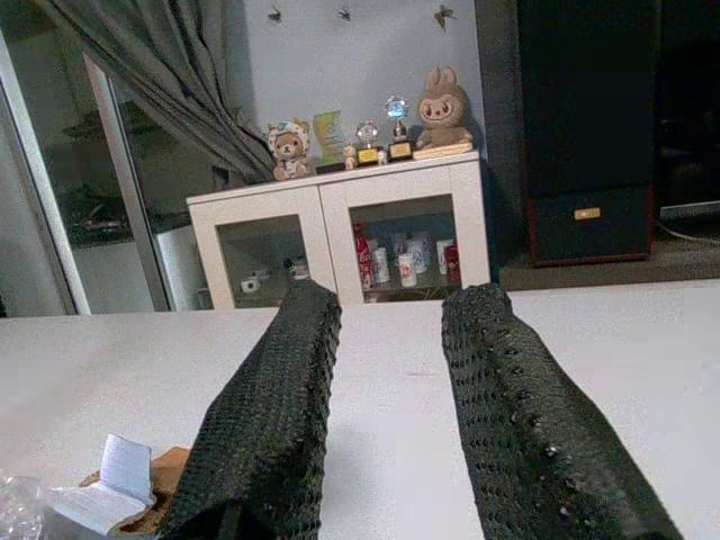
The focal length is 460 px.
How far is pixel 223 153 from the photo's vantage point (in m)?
1.433

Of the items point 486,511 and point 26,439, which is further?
point 26,439

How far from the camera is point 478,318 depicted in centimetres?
8.3

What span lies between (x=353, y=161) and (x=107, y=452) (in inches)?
42.06

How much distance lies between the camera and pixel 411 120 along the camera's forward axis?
1.311 metres

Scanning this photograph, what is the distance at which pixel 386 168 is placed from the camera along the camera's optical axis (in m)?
1.025

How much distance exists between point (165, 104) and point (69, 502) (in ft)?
4.528

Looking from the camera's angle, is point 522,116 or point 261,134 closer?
point 522,116

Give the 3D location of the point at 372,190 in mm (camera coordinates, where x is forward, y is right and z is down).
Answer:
(1039, 28, -174)

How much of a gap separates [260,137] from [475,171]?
2.475 feet

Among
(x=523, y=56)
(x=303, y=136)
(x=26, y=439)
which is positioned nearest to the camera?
(x=26, y=439)

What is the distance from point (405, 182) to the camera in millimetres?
1015

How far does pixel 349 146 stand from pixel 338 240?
1.072ft

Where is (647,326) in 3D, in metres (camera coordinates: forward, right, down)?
(0.456, 0.287, 0.059)

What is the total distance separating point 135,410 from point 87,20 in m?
1.420

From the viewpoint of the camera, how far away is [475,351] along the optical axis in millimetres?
81

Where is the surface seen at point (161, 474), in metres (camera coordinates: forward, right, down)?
(0.311, -0.136, 0.141)

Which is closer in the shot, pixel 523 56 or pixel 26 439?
pixel 26 439

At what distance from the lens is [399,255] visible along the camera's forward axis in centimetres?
109.8

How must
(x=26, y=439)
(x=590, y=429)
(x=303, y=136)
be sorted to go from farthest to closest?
(x=303, y=136), (x=26, y=439), (x=590, y=429)

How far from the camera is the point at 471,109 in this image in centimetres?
127.3

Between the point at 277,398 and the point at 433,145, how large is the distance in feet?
4.048

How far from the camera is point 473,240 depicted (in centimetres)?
100.6
